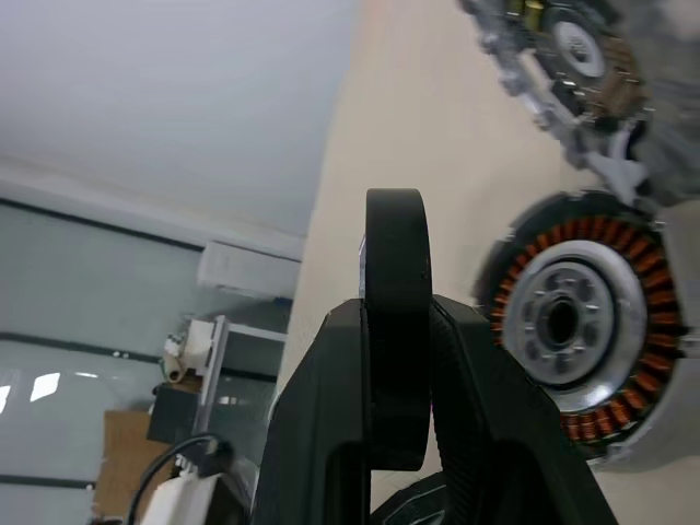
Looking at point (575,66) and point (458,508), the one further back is point (575,66).
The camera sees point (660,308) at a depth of twelve centimetres.
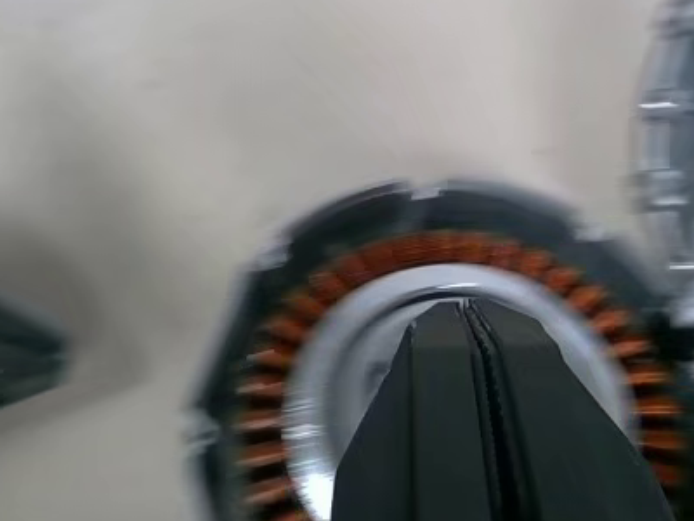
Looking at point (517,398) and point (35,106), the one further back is point (35,106).
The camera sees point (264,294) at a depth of twelve centimetres.
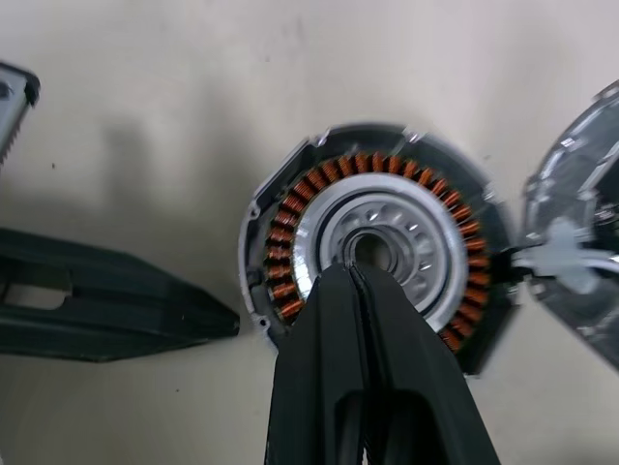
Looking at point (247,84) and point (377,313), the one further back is point (247,84).
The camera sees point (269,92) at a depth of seventeen centimetres.
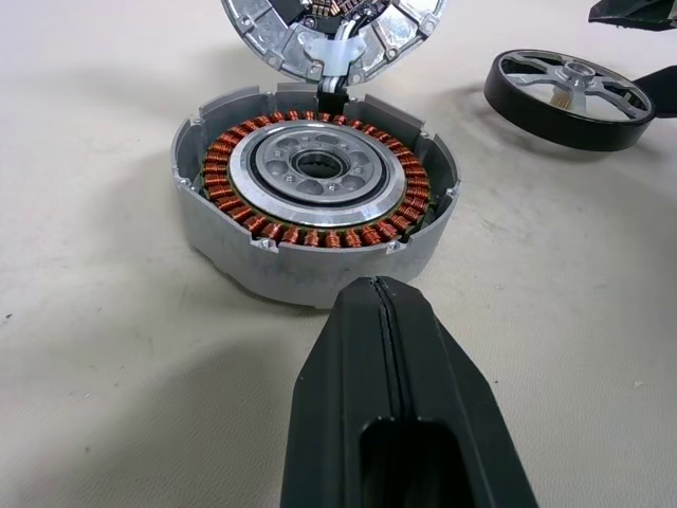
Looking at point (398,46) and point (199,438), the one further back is point (398,46).
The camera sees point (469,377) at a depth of six centimetres.
